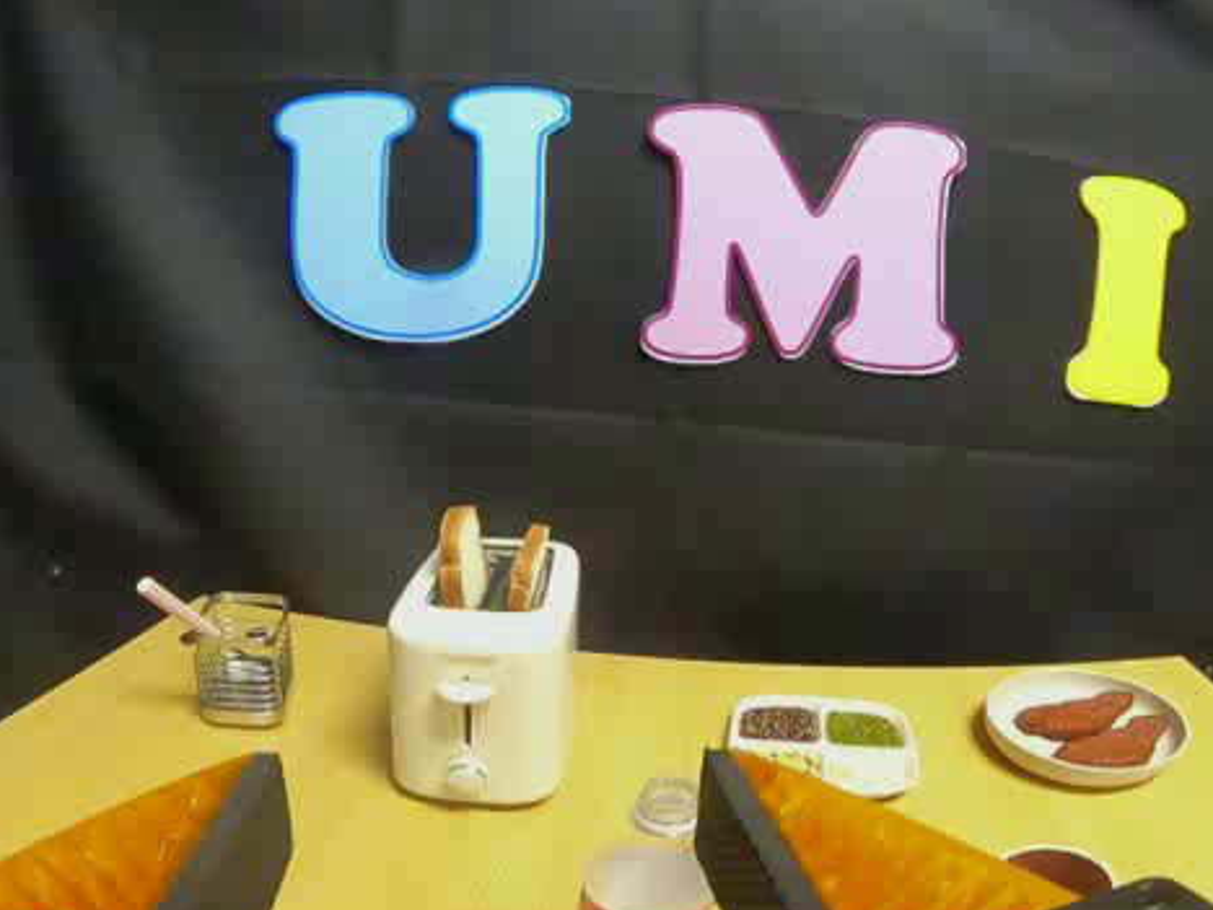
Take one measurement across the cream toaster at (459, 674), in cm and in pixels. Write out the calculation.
Actual size ≈ 11.7 cm
Opposite edges: (390, 674), (571, 674)
Size in pixels = 571 − 390 = 181 px
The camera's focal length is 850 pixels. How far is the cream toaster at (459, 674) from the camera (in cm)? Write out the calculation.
Distance = focal length × actual size / size in pixels = 850 × 11.7 / 181 = 54.9 cm
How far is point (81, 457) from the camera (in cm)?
90.1
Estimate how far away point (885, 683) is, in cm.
72.2
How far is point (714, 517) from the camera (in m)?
0.860
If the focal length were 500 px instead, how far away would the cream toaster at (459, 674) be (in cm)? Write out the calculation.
Distance = focal length × actual size / size in pixels = 500 × 11.7 / 181 = 32.3 cm
